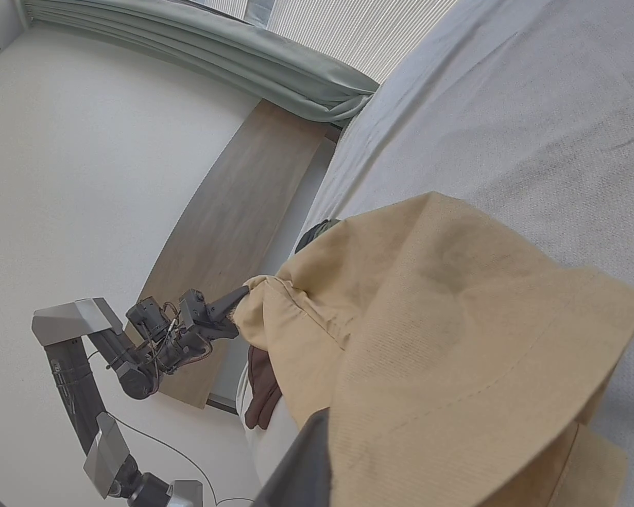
Operator: Which one is closer up, the spot at pixel (205, 262) or the spot at pixel (412, 176)?
Robot: The spot at pixel (412, 176).
Operator: Which one is closer up, the spot at pixel (118, 193) or the spot at pixel (311, 88)?
Robot: The spot at pixel (118, 193).
Operator: Which one is closer up, the spot at pixel (549, 101) or the spot at pixel (312, 70)?
Robot: The spot at pixel (549, 101).
Operator: For this image, determine the depth of the spot at pixel (290, 330). Say it as you would aloud.
Robot: Twenty-five centimetres.
Operator: The spot at pixel (412, 176) to the spot at pixel (312, 70), how far? Say it as you would aloud.
Robot: One hundred five centimetres.
Operator: how far between the spot at pixel (118, 193) and the spot at pixel (290, 330)
Say it as you would aloud.
Robot: One hundred nineteen centimetres.
